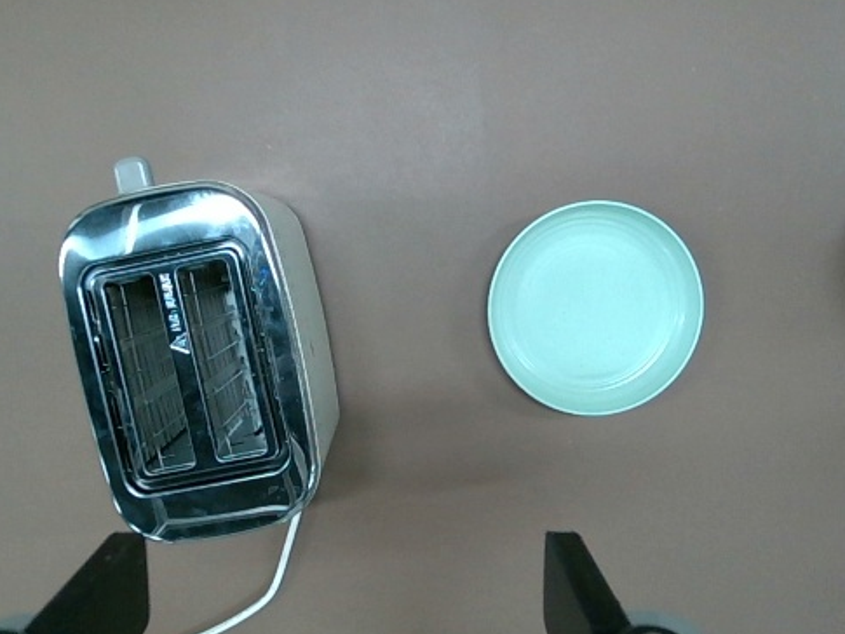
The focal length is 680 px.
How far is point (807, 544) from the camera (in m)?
0.658
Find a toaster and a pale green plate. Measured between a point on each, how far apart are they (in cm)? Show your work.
Toaster: pixel (197, 323), depth ≈ 47.0 cm
Pale green plate: pixel (596, 291), depth ≈ 63.5 cm
Difference across the image ≈ 32.9 cm
Depth difference = 63.5 - 47.0 = 16.5 cm
Distance = sqrt(difference across the image^2 + depth difference^2) = sqrt(32.9^2 + 16.5^2) = 36.8 cm
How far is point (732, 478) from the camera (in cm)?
65.3
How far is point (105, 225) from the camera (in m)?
0.455
